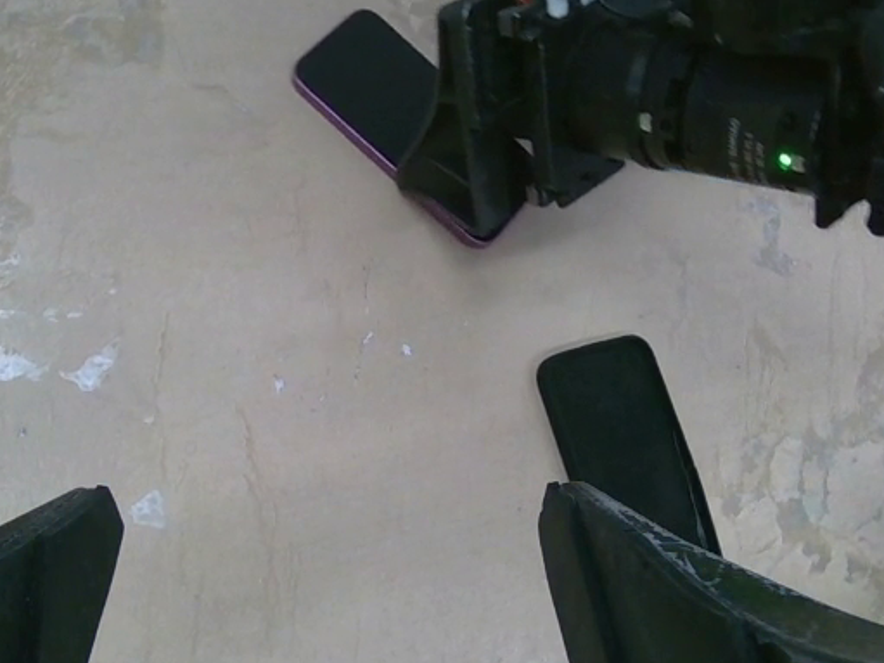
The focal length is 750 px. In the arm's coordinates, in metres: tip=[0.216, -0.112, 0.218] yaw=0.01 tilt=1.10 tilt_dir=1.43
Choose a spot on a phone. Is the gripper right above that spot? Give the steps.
Phone: pixel (601, 383)
Where the gripper would land: (223, 534)
Offset right in the picture ≈ 0.207 m
Offset up in the picture ≈ 0.086 m
Picture right, in the arm's axes = (cos(yaw), sin(yaw)) = (cos(0.01), sin(0.01)) = (1.000, 0.010)
Picture up, in the arm's axes = (-sin(yaw), cos(yaw)) = (-0.010, 1.000)
Move = offset right * picture right + offset up * picture up = 0.207 * (1.000, 0.010) + 0.086 * (-0.010, 1.000) = (0.206, 0.088) m
Target = tip + move = (0.216, -0.112) + (0.206, 0.088) = (0.422, -0.024) m
Length of the move = sqrt(0.206^2 + 0.088^2) = 0.224 m
Lined up (within 0.02 m)? 0.224 >= 0.02, so no
